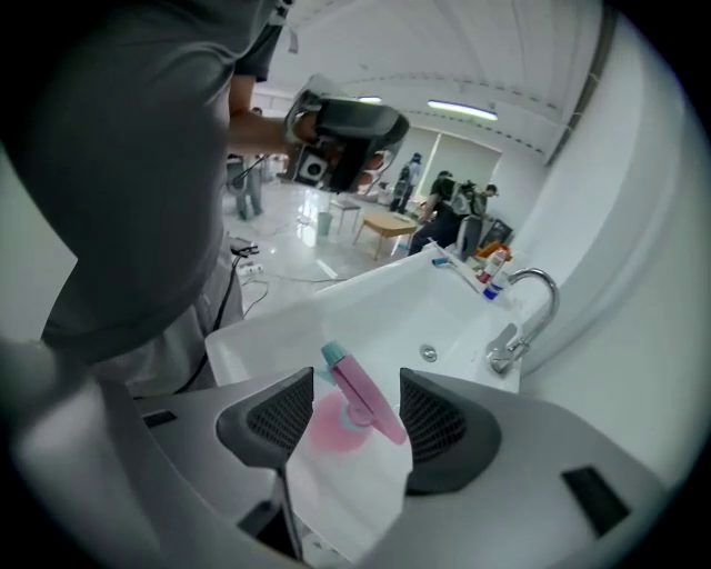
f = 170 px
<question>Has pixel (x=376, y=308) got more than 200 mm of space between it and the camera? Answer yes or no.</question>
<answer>yes</answer>
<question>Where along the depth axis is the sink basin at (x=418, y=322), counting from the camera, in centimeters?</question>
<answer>44</answer>
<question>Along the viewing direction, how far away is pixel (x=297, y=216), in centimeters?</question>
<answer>265</answer>
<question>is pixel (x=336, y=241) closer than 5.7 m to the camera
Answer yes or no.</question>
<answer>yes</answer>
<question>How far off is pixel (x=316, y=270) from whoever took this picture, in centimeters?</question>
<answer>187</answer>
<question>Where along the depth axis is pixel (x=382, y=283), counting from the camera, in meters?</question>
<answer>0.52</answer>
